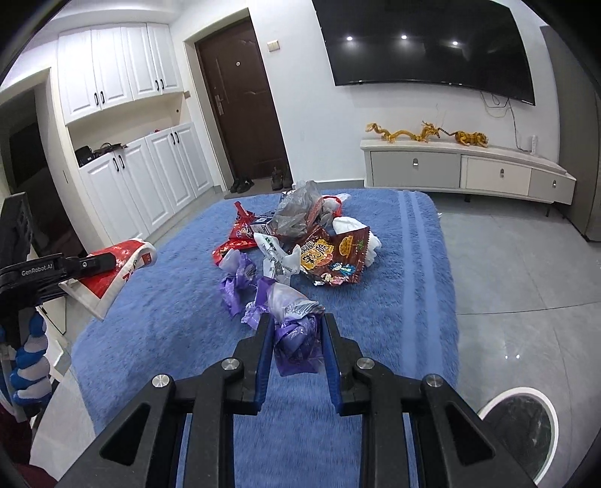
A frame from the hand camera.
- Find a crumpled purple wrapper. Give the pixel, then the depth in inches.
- 297,338, 4.2in
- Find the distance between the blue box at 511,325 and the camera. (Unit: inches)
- I don't see the blue box anywhere in the frame.
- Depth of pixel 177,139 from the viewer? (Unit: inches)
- About 74.0in from the camera.
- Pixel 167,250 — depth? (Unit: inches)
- Depth: 19.2in.
